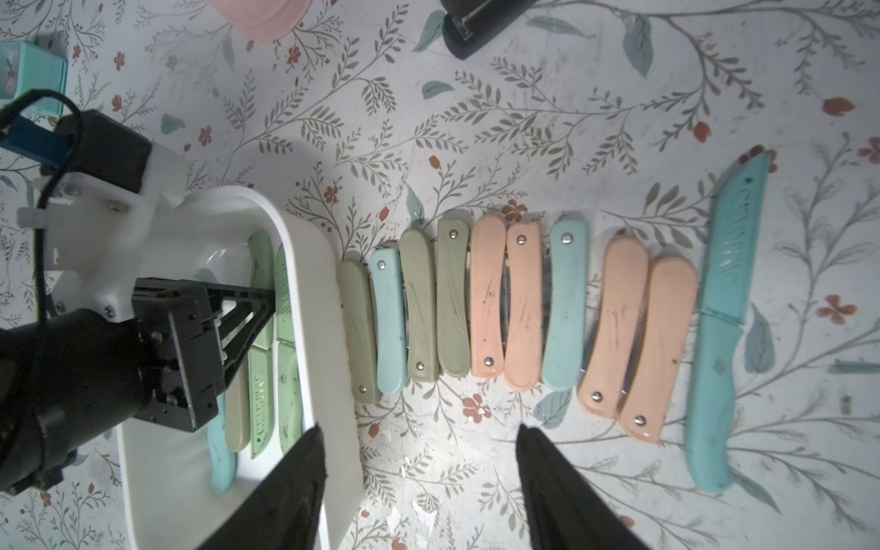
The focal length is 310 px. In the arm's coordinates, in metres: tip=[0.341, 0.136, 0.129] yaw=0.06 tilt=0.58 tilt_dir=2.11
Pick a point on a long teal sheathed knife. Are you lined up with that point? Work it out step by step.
Long teal sheathed knife: at (728, 264)
Spot straight below the gripper: (476, 361)
Gap right in the image ≈ 0.136 m
Gap up in the image ≈ 0.058 m
Image right, in the arm's axes = (cos(yaw), sin(yaw)) = (cos(0.06), sin(0.06)) = (0.998, 0.060)
Image up, in the arm's axes = (-sin(yaw), cos(yaw)) = (-0.060, 0.998)
Move = gap right * image right + gap up * image up = 0.136 * (0.998, 0.060) + 0.058 * (-0.060, 0.998) = (0.132, 0.066) m
Target = tip + move = (0.341, 0.136) + (0.132, 0.066) = (0.473, 0.202) m
Distance to move = sqrt(0.132^2 + 0.066^2) = 0.148 m
Lined up (within 0.02 m)? 0.148 >= 0.02, so no
